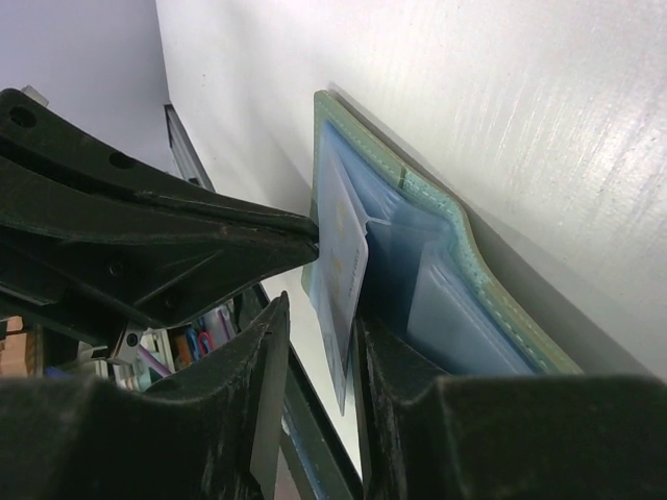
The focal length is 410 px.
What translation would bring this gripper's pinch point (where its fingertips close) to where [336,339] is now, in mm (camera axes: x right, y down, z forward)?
(6, 16, 19)

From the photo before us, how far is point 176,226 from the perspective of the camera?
15.1cm

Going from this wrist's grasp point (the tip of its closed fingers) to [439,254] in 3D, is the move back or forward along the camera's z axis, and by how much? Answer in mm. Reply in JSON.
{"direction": "back", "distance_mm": 42}

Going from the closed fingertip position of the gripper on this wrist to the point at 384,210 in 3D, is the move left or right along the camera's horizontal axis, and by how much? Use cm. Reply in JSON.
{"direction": "right", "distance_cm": 2.1}

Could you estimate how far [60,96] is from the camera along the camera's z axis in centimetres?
55.6

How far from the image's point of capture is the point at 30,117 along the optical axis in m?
0.14

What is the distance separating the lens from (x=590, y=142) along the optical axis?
7.0cm

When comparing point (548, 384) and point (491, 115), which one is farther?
point (491, 115)

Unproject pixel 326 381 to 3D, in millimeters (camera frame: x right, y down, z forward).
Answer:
(-5, 71, 225)

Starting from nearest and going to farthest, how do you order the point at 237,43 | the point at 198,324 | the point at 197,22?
the point at 237,43 < the point at 197,22 < the point at 198,324

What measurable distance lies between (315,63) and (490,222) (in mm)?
99

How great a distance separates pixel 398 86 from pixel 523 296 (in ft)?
0.21

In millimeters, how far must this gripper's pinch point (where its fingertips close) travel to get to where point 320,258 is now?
26

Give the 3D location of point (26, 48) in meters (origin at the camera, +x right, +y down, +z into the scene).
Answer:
(-0.389, -0.256, 0.509)

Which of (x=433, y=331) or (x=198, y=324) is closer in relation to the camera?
(x=433, y=331)

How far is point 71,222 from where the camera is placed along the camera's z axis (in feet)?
0.45

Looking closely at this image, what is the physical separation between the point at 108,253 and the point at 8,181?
0.04 metres

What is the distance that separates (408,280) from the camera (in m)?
0.12

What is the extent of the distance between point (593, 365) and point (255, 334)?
0.246 ft

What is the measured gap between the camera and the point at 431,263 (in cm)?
10.8

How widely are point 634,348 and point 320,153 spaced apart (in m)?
0.12

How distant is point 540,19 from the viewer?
0.239 feet

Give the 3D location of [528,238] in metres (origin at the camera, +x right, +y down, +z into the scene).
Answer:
(0.040, -0.003, 0.085)

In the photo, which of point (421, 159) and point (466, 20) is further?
point (421, 159)

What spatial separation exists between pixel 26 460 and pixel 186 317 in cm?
16.2

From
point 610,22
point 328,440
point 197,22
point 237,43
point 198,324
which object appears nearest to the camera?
point 610,22

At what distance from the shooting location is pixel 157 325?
0.596 feet
